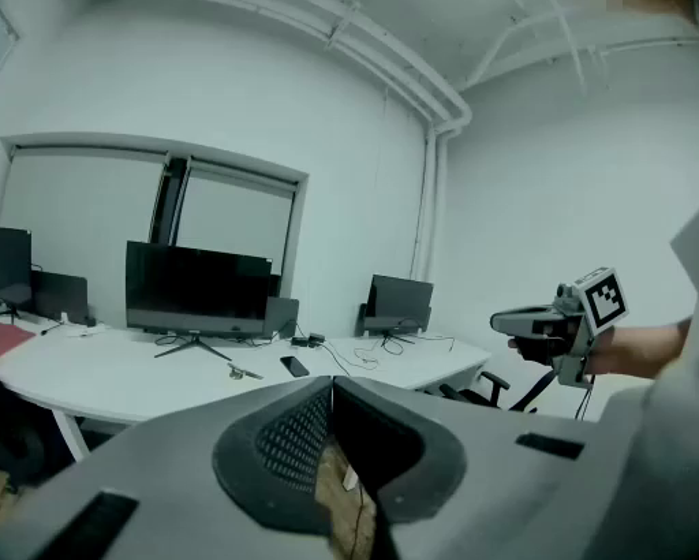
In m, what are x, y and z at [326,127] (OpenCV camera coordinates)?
(-0.136, -1.034, 1.209)

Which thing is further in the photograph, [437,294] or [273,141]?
[437,294]

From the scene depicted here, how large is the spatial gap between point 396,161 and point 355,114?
0.51m

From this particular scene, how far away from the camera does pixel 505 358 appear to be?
1368mm

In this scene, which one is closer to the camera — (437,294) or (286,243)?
(286,243)

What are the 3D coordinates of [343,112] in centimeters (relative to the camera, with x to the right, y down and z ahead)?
(-2.3, -121.8, 126.3)

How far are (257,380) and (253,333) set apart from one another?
0.24m

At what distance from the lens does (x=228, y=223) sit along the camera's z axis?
3.664ft

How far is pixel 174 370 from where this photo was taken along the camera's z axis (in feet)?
1.90

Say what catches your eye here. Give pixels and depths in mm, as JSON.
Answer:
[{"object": "metal clip", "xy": [240, 372], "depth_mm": 702}]

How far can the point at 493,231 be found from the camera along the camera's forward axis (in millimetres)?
1545

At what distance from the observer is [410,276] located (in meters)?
1.82

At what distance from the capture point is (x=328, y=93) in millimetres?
1176

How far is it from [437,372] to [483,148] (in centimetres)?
198.3

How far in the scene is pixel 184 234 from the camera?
3.222 feet

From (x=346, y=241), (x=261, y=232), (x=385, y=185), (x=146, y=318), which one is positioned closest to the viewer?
(x=146, y=318)

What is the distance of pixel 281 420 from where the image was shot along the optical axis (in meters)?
0.07

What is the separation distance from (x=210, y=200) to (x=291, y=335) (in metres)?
0.95
